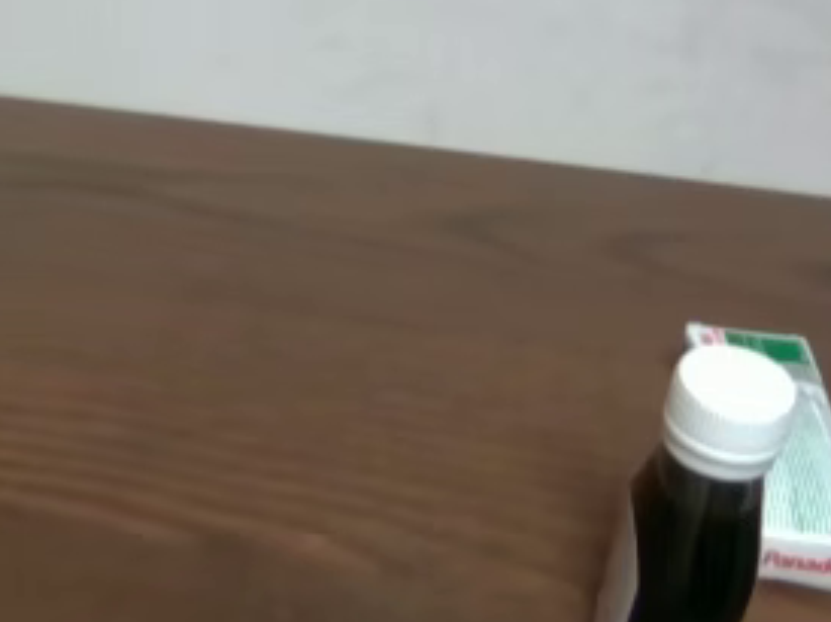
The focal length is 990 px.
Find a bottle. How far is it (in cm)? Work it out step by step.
Location: (680, 581)
Edge pixels: (621, 523), (755, 560)
Apparent size = sqrt((755 - 621)**2 + (560 - 523)**2) = 139 px
Physical size ~ 3.5 cm
Depth = focal length * physical size / apparent size = 990 * 3.5 / 139 = 24.9 cm
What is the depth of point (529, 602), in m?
0.319
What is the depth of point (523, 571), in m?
0.330
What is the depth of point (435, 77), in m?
0.599
